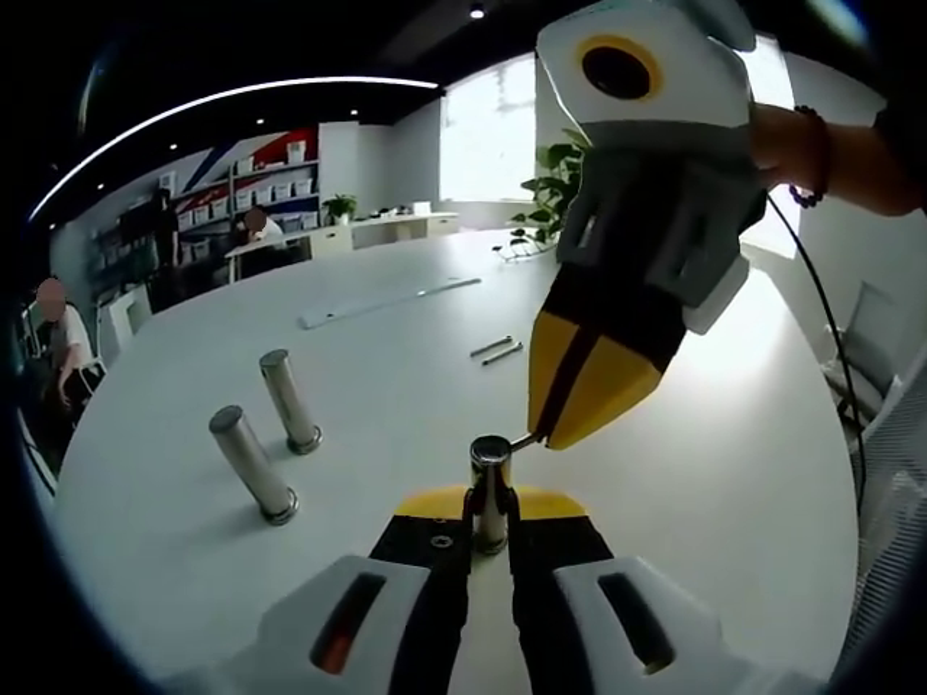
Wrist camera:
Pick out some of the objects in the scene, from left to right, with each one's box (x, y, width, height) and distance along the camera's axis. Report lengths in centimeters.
white desk: [225, 213, 233, 71], 346.8 cm
green potted plant: [323, 194, 33, 30], 280.8 cm
green potted plant: [510, 129, 80, 121], 65.1 cm

